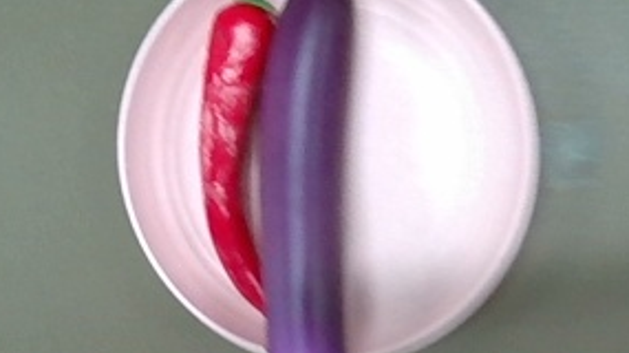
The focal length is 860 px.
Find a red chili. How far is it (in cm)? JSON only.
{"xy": [241, 36], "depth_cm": 39.2}
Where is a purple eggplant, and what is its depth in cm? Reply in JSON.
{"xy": [310, 60], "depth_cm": 37.5}
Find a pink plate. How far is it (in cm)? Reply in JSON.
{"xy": [442, 142], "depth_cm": 40.6}
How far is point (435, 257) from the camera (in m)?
0.411
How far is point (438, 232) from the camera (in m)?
0.411
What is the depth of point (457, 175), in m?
0.407
